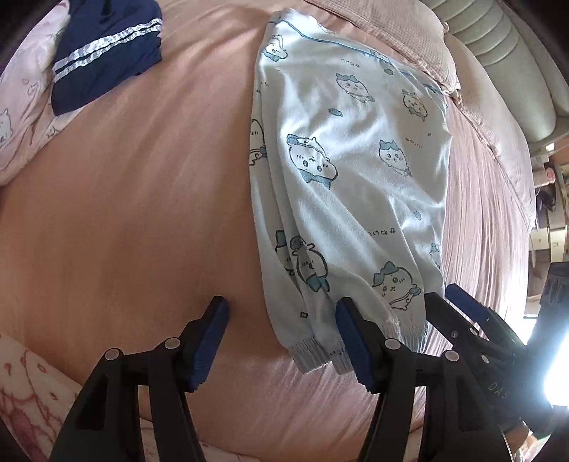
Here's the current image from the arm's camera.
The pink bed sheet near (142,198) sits 10.1 cm from the camera.
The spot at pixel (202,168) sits 11.2 cm from the camera.
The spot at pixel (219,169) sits 11.4 cm from the camera.
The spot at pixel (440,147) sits 15.3 cm from the camera.
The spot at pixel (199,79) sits 11.6 cm from the camera.
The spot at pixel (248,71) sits 12.4 cm from the camera.
